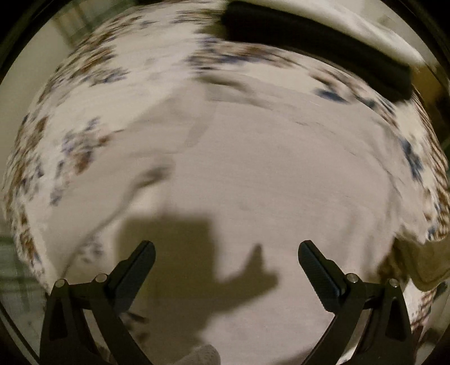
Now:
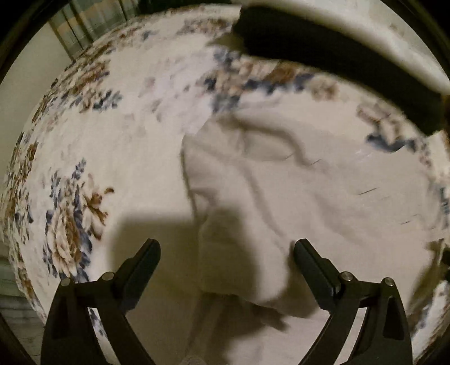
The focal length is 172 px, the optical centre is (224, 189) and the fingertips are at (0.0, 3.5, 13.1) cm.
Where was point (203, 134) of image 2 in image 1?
[188, 89]
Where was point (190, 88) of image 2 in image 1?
[181, 63]
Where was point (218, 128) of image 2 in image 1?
[199, 85]
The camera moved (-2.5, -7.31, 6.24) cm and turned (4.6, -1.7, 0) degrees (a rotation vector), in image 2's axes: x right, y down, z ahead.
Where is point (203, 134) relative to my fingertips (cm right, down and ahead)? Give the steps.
Match in image 1: (188, 89)
Lens distortion: too large to triangulate
Depth by eye ≈ 16.4 cm
Right of the camera ≈ -2.2 cm
Down from the camera ≈ -5.5 cm
Offset = (right, down, depth) − fingertips = (-2.2, -5.5, 16.4) − (0.0, 3.5, 13.1) = (-2.2, -9.0, 3.3) cm
If I closed now, would that point be between the fingertips? no
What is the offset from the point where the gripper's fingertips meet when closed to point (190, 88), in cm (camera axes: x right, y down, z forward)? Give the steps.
Match in image 1: (181, 63)
Lens distortion: too large to triangulate
Depth by eye ≈ 21.3 cm
Right of the camera ≈ -4.9 cm
Down from the camera ≈ -14.6 cm
Offset = (right, down, depth) − fingertips = (-4.9, -14.6, 21.3) − (0.0, 3.5, 13.1) = (-4.9, -18.1, 8.2) cm
If I closed now, would that point be between the fingertips? no
